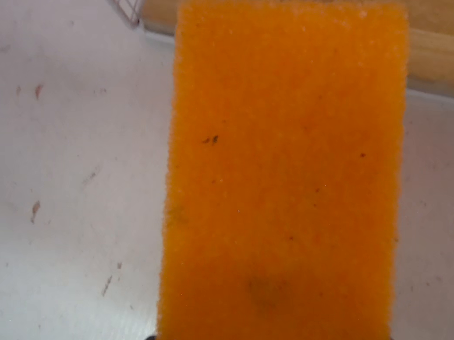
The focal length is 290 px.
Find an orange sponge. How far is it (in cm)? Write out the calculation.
Location: (286, 141)
Endpoints: (166, 209), (395, 221)
Span in pixels = √((395 − 166)² + (221 − 209)²) = 229 px
Actual span ≈ 6.5 cm
Distance = focal length × actual span ÷ span in pixels = 290 × 6.5 ÷ 229 = 8.2 cm
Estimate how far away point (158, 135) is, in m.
0.157
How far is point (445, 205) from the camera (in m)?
0.138
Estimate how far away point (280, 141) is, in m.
0.083
